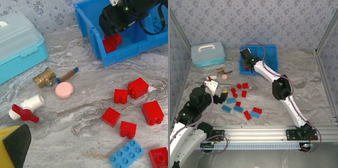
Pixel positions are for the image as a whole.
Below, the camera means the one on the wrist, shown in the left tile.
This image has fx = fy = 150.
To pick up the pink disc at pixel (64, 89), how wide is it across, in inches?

approximately 2 inches

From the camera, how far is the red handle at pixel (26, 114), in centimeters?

approximately 33 centimeters

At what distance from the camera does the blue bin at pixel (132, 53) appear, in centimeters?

approximately 42 centimeters

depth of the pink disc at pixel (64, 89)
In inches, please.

approximately 15 inches

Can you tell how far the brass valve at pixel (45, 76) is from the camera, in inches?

approximately 16 inches

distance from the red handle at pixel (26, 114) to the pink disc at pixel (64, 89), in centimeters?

approximately 11 centimeters

